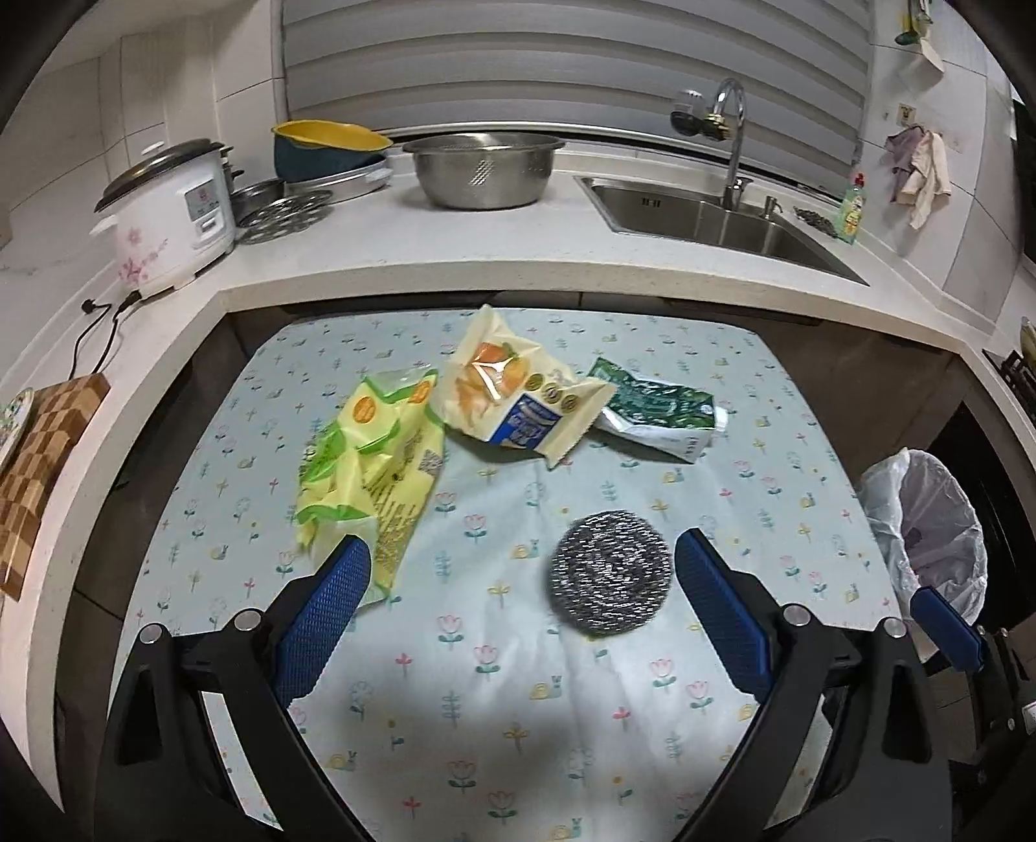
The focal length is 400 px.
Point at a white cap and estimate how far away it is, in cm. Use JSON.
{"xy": [721, 419], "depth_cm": 31.0}
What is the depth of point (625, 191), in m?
0.80
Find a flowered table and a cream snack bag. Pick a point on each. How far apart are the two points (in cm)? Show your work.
Flowered table: at (518, 732), depth ≈ 17.9 cm
Cream snack bag: at (518, 396), depth ≈ 29.8 cm
Difference across the image ≈ 19.9 cm
Depth difference = 29.8 − 17.9 = 11.9 cm
Total distance = √(difference across the image² + depth difference²) = √(19.9² + 11.9²) = 23.2 cm
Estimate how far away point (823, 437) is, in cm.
34.0
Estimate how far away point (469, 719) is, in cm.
18.5
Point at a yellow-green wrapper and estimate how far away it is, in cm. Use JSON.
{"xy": [370, 473], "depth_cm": 22.3}
